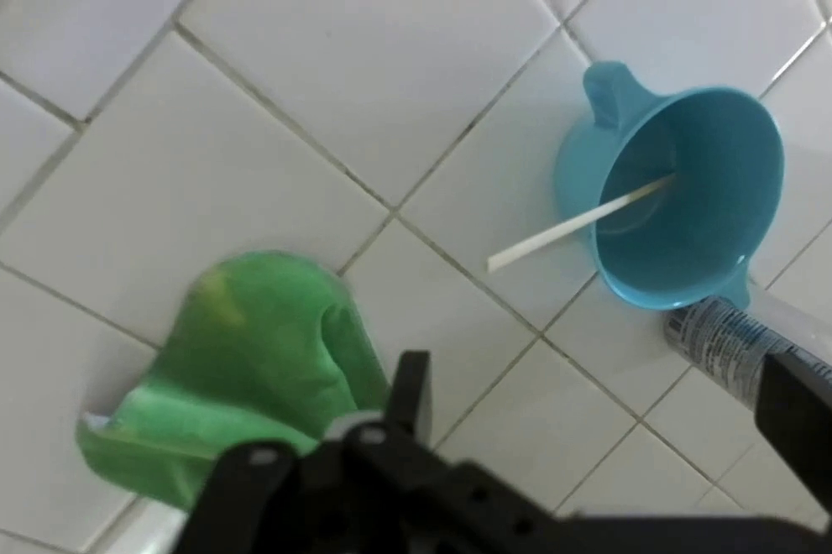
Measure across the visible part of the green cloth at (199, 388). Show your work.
Actual span ~ 13.3 cm
Opposite edges: (79, 447), (357, 313)
Span in pixels = sqrt((357 - 79)**2 + (447 - 313)**2) = 309 px
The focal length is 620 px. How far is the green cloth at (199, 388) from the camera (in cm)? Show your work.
Distance from the camera = focal length * actual span / span in pixels = 620 * 13.3 / 309 = 26.7 cm
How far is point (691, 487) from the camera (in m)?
0.454
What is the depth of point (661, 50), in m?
0.297
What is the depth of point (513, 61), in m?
0.274
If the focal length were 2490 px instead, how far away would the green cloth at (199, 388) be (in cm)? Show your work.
Distance from the camera = focal length * actual span / span in pixels = 2490 * 13.3 / 309 = 107.2 cm
